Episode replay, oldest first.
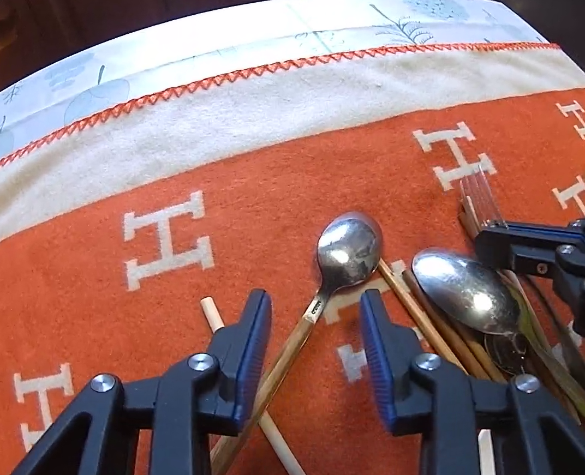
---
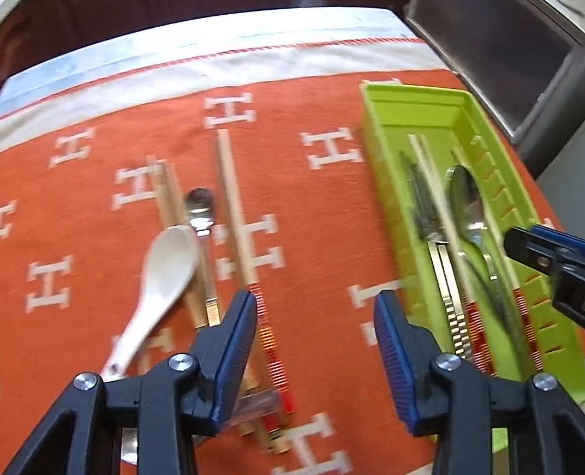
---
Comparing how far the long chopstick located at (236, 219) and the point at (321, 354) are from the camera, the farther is the long chopstick located at (236, 219).
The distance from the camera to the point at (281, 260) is 24 cm.
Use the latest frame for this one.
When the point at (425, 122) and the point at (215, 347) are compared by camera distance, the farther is the point at (425, 122).
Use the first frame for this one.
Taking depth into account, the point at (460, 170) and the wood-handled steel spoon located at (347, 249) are 9 cm apart.
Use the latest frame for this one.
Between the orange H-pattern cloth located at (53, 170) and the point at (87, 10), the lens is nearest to the orange H-pattern cloth located at (53, 170).
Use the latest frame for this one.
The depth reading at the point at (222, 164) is 28 cm.
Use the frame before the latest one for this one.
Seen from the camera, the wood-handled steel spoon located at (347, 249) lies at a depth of 15 cm.
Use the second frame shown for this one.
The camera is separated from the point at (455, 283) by 23 cm.
